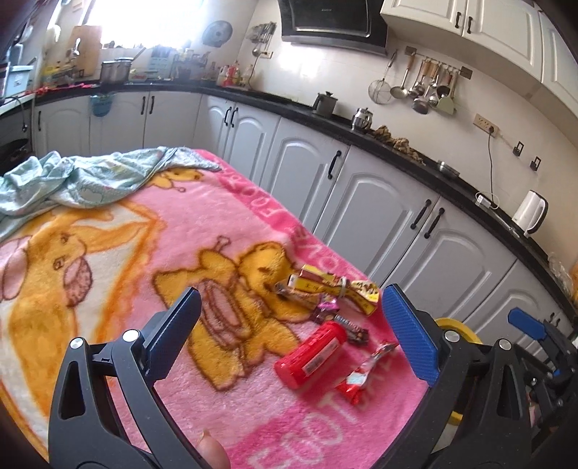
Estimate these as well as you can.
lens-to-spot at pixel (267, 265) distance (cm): 31
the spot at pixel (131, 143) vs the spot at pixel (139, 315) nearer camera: spot at pixel (139, 315)
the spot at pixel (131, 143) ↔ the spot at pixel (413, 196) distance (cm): 164
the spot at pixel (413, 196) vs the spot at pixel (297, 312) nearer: spot at pixel (297, 312)
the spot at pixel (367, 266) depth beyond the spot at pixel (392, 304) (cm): 79
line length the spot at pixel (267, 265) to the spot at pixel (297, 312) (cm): 8
